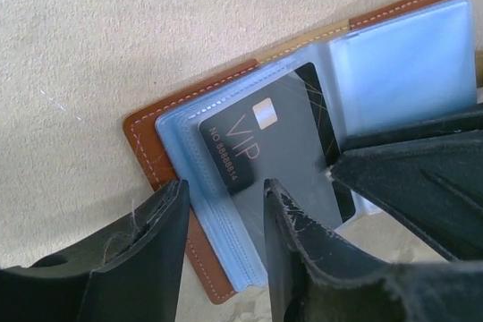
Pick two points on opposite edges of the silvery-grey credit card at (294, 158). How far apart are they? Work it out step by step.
Real size: about 5.2 cm
Edge pixels: (228, 191), (334, 139)
Size in the image = sqrt((334 - 228)^2 + (191 - 139)^2) = 118 px
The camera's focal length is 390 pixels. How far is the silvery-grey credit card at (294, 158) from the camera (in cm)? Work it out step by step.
Depth = focal length * real size / size in the image = 390 * 5.2 / 118 = 17.2 cm
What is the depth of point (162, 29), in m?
0.139
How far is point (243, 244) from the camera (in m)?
0.168
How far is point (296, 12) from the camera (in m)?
0.156
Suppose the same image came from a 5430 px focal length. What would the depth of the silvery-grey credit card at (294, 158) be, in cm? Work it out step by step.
Depth = focal length * real size / size in the image = 5430 * 5.2 / 118 = 239.3 cm
